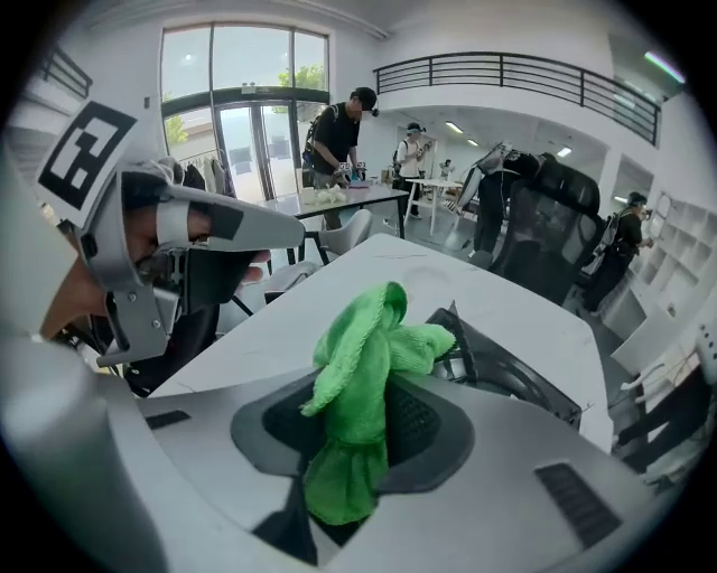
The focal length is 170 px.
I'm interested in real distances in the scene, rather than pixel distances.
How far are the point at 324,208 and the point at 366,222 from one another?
0.47m

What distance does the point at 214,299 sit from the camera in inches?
4.79

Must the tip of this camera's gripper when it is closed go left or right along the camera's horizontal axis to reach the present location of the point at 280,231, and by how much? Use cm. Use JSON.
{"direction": "left", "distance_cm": 5.4}

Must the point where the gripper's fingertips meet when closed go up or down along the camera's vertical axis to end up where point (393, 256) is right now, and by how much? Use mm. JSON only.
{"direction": "up", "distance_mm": 126}

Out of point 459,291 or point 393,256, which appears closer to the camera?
point 459,291

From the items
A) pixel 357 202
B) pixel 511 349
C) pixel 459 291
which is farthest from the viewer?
pixel 357 202

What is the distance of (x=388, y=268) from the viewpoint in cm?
38.8

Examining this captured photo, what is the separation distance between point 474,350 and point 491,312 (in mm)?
214

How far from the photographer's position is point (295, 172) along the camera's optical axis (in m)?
3.44

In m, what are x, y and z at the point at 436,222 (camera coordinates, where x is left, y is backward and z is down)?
(-1.486, -2.942, -1.198)

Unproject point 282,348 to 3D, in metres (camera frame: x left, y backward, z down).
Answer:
(0.113, -0.234, 0.096)

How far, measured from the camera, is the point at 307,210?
34.80 inches

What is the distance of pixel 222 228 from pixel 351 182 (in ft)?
5.79

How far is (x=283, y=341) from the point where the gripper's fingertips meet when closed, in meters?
0.18

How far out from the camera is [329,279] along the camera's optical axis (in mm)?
359

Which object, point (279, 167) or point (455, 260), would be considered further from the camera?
point (279, 167)

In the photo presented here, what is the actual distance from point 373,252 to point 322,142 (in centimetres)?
146.6

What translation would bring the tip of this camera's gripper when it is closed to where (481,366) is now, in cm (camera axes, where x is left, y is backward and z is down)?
(-11.7, -1.7, 2.0)

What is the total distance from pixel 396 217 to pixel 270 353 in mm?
3209

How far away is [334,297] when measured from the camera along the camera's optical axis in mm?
317

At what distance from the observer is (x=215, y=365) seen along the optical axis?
201mm

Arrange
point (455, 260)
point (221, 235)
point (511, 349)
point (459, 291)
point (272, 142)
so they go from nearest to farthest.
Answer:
point (221, 235) → point (511, 349) → point (459, 291) → point (455, 260) → point (272, 142)

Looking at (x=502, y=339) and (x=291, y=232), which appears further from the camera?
(x=502, y=339)

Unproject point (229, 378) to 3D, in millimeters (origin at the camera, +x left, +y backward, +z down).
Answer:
(184, -188, 134)

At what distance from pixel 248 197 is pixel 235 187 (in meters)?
0.34

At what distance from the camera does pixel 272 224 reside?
0.12 metres

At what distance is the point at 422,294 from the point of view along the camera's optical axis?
287mm
